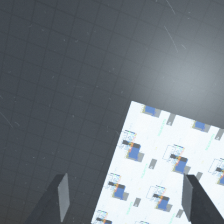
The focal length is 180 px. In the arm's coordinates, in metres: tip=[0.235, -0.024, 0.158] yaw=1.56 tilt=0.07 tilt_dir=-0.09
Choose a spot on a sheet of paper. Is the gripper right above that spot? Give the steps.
Sheet of paper: at (176, 152)
Where the gripper would land: (125, 124)
Offset right in the picture ≈ 0.070 m
Offset up in the picture ≈ -0.041 m
Picture right, in the arm's axes = (cos(yaw), sin(yaw)) = (cos(1.56), sin(1.56)) = (0.011, 1.000)
Picture up, in the arm's axes = (-sin(yaw), cos(yaw)) = (-1.000, 0.011)
Move = offset right × picture right + offset up × picture up = 0.070 × (0.011, 1.000) + (-0.041) × (-1.000, 0.011) = (0.042, 0.070) m
Goal = tip + move = (0.235, -0.024) + (0.042, 0.070) = (0.277, 0.046) m
Distance to move = √(0.042² + 0.070²) = 0.082 m
Lined up (within 0.02 m)? 0.082 ≥ 0.02, so no
